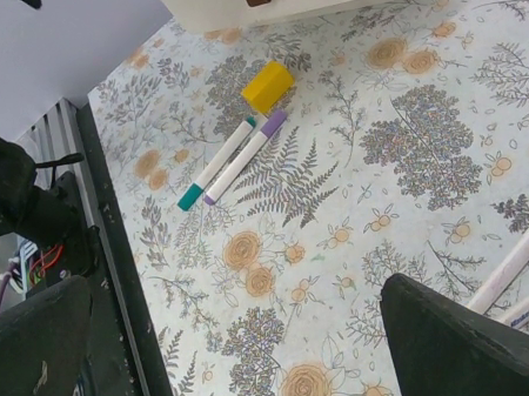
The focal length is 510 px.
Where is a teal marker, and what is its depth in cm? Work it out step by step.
Pixel: (187, 201)
Opposite edges: (181, 208), (253, 118)
Apparent span = sqrt((253 - 181)^2 + (208 - 118)^2) = 115 px
Physical span ≈ 12.3 cm
Depth = focal length * physical span / apparent span = 510 * 12.3 / 115 = 54.5 cm
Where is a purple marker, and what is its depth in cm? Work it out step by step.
Pixel: (273, 125)
Opposite edges: (206, 202), (283, 111)
Apparent span = sqrt((283 - 206)^2 + (202 - 111)^2) = 119 px
Physical span ≈ 12.4 cm
Depth = focal length * physical span / apparent span = 510 * 12.4 / 119 = 53.1 cm
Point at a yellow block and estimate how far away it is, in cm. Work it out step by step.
Pixel: (269, 84)
Opposite edges: (251, 105), (287, 69)
Apparent span = sqrt((287 - 251)^2 + (105 - 69)^2) = 51 px
Physical span ≈ 5.3 cm
Depth = focal length * physical span / apparent span = 510 * 5.3 / 51 = 53.0 cm
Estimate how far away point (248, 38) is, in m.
0.639
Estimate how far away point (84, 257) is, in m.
0.593
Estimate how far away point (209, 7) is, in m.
0.513
